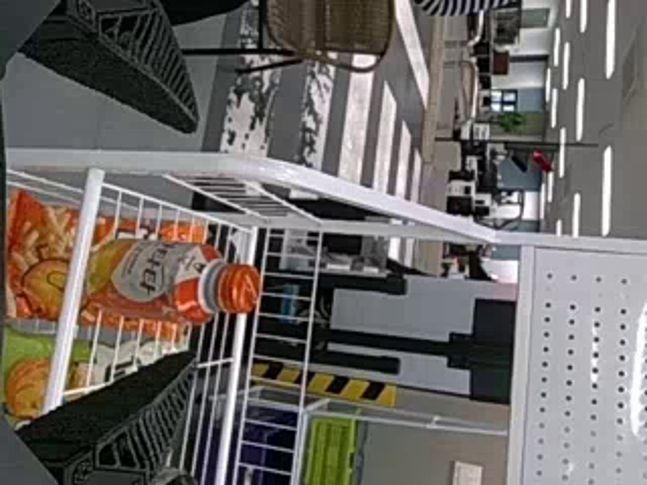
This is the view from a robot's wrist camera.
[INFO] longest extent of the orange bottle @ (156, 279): 136 mm
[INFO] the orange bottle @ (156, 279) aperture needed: 60 mm
